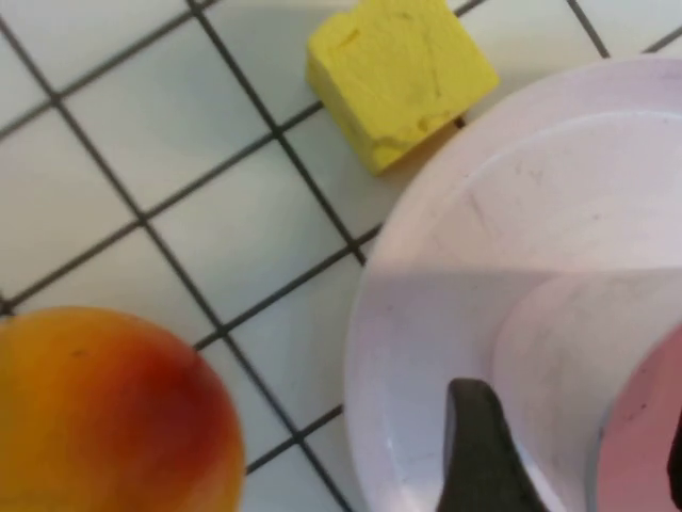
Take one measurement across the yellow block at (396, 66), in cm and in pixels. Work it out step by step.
Physical span ≈ 5.1 cm
Edge pixels: (330, 113), (460, 21)
Span in the image = sqrt((460 - 330)^2 + (113 - 21)^2) = 159 px
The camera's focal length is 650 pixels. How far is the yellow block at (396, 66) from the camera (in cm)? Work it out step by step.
Distance = focal length * physical span / span in the image = 650 * 5.1 / 159 = 20.8 cm
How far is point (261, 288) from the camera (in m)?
0.23
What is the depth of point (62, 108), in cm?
22.3
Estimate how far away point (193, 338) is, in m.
0.23
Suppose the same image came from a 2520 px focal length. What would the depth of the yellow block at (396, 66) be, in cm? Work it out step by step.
Distance = focal length * physical span / span in the image = 2520 * 5.1 / 159 = 80.8 cm
